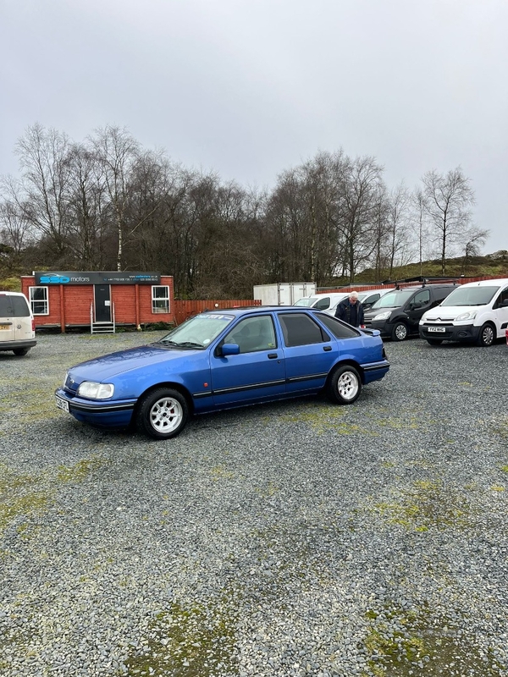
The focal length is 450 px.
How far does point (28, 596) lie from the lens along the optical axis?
2.67 m

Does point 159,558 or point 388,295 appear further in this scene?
point 388,295

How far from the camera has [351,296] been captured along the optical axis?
11602mm

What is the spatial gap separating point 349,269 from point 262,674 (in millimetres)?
42253

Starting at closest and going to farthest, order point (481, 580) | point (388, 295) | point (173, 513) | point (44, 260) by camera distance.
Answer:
point (481, 580) < point (173, 513) < point (388, 295) < point (44, 260)

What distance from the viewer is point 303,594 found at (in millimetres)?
2654

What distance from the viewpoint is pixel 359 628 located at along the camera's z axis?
2371 millimetres

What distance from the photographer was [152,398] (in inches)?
211

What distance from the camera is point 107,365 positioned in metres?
5.64

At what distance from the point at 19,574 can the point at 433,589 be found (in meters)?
2.57

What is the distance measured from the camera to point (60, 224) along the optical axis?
123 ft

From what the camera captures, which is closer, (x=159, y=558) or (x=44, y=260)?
(x=159, y=558)

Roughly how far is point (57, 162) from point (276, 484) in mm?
40329

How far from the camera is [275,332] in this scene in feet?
21.4

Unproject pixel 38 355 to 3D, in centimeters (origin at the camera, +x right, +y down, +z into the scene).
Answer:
(-692, 56, 1457)

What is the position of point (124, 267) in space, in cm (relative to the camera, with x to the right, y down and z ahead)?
(-1073, -584, 3747)

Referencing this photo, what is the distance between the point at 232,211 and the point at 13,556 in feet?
134

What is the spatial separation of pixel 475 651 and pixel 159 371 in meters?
4.03

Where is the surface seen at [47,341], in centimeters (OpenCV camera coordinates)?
(-904, 13, 1991)

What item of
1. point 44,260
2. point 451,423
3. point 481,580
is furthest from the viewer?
point 44,260

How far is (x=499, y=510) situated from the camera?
143 inches

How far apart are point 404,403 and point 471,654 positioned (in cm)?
510

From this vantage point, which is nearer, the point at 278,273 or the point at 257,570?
the point at 257,570
